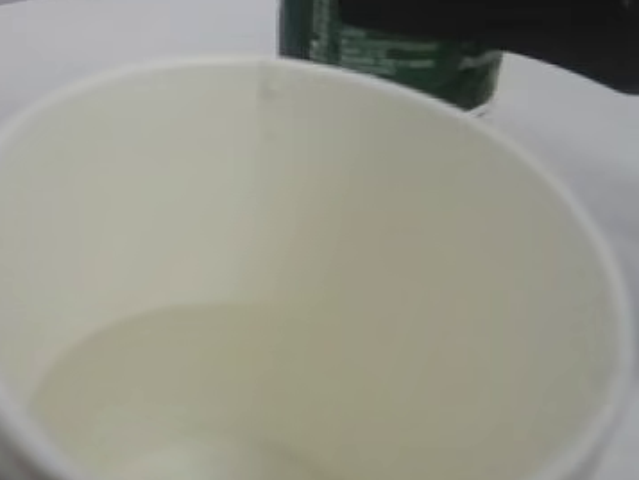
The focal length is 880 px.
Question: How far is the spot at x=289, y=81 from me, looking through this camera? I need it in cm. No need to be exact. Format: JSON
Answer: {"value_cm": 12}

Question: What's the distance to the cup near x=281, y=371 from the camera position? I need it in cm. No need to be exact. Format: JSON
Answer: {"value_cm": 14}

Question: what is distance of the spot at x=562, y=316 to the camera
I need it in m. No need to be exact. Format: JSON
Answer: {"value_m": 0.10}

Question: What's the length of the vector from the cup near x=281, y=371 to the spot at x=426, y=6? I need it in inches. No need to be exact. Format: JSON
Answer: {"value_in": 4}

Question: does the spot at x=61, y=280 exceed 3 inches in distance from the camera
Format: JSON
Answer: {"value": true}

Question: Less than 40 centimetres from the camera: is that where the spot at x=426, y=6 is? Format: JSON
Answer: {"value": true}

